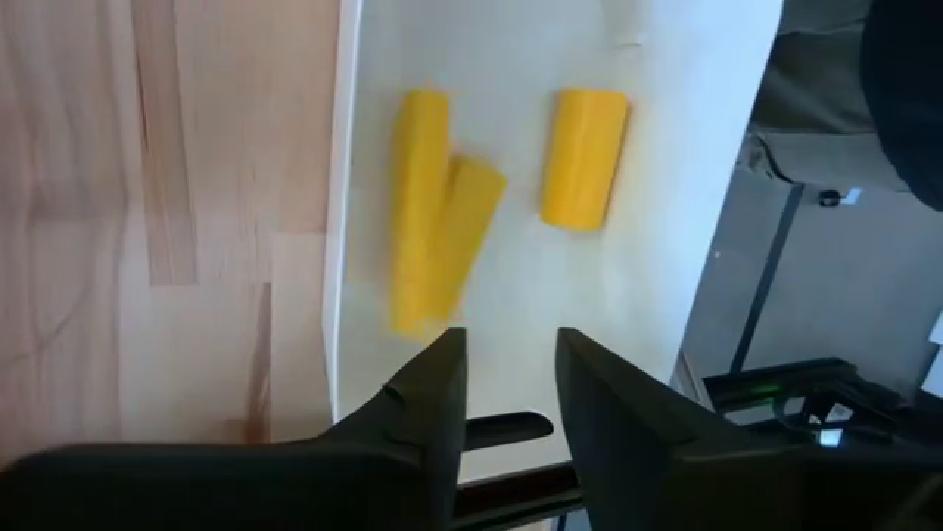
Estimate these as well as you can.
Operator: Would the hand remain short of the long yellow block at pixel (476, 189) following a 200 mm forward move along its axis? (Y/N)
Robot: N
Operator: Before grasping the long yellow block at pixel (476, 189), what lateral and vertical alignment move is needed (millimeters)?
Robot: 10 mm left, 15 mm up
